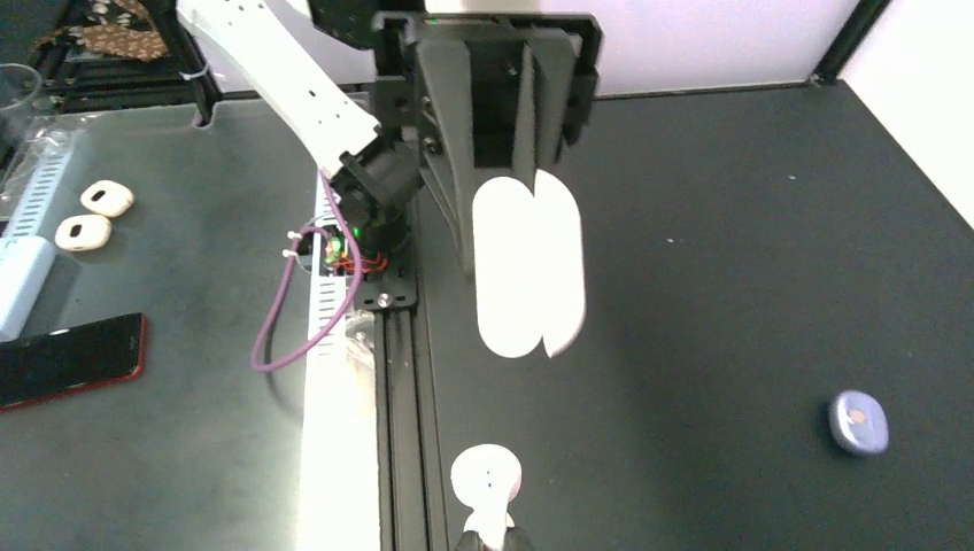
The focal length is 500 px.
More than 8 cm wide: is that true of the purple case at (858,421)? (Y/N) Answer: N.
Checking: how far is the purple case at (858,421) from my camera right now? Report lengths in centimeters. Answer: 47.1
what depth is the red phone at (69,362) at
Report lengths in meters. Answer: 0.499
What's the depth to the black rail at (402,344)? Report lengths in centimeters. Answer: 52.6
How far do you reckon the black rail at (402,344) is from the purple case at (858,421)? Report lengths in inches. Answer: 17.8
